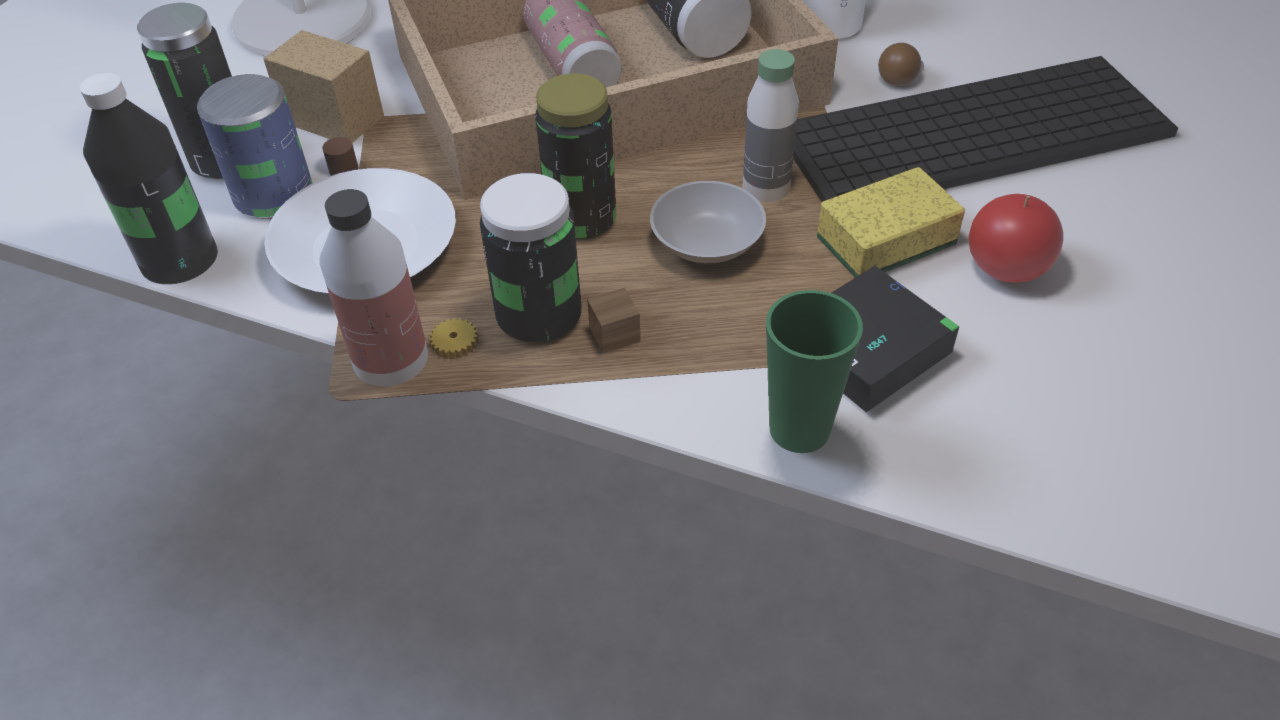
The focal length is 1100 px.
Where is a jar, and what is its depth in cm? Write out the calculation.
Location: (531, 257)
Endpoints: (521, 174), (540, 341)
Span in pixels = √((540 - 521)² + (341 - 174)²) = 168 px
True span ≈ 13.4 cm
Distance from the camera = focal length · true span / span in pixels = 1100 · 13.4 / 168 = 87.7 cm
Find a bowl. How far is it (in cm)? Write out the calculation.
Location: (707, 221)
Endpoints: (650, 222), (765, 222)
Span in pixels = 765 - 650 = 115 px
True span ≈ 10.0 cm
Distance from the camera = focal length · true span / span in pixels = 1100 · 10.0 / 115 = 95.7 cm
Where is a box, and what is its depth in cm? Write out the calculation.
Location: (892, 337)
Endpoints: (847, 282), (914, 378)
Span in pixels = √((914 - 847)² + (378 - 282)²) = 117 px
True span ≈ 9.6 cm
Distance from the camera = focal length · true span / span in pixels = 1100 · 9.6 / 117 = 90.3 cm
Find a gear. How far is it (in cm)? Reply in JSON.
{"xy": [453, 338], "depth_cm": 89.0}
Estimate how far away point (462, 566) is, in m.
1.75
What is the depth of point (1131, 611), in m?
0.75
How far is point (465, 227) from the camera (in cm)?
99.3
